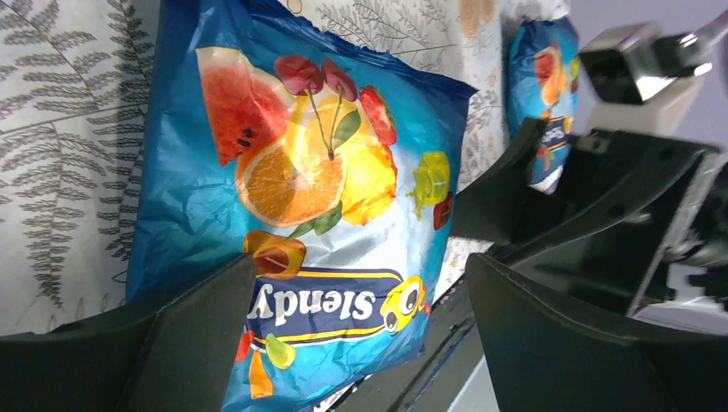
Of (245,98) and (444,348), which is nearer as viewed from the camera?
(245,98)

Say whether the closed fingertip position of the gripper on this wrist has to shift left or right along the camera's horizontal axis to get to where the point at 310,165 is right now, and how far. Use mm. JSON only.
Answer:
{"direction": "left", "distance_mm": 19}

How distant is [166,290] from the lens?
3.91 inches

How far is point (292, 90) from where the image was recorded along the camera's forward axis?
0.132m

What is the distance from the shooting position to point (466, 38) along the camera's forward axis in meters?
0.310

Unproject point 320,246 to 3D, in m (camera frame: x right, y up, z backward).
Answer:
(-0.019, -0.015, -0.154)

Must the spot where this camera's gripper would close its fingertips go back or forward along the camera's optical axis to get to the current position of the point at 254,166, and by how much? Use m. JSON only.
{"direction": "back", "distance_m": 0.024}

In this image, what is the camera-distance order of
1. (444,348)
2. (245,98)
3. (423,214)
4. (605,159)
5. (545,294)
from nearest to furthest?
(545,294)
(245,98)
(423,214)
(605,159)
(444,348)

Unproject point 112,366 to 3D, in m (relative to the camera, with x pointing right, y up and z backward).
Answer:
(-0.045, -0.028, -0.065)

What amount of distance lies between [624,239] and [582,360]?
0.146 m

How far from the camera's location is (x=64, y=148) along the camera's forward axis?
11.2 centimetres

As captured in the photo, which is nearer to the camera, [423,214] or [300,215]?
[300,215]

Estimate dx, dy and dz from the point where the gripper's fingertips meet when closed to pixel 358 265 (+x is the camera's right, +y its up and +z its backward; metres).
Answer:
(-0.001, -0.007, -0.021)

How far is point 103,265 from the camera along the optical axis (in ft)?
0.404

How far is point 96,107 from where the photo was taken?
0.117 metres

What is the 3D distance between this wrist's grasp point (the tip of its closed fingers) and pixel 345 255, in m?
0.016

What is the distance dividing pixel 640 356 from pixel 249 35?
131 millimetres

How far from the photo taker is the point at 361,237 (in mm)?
167

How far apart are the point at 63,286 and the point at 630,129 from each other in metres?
0.293

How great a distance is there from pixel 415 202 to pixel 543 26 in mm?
308

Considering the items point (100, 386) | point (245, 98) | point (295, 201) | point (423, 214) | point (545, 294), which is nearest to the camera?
point (100, 386)

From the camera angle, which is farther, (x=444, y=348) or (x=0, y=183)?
(x=444, y=348)

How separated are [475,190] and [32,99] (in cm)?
24.7

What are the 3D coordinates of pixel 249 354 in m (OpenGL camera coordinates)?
(-0.046, -0.057, -0.145)

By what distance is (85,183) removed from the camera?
0.117m

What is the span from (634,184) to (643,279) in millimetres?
47

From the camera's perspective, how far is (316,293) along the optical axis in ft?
0.522
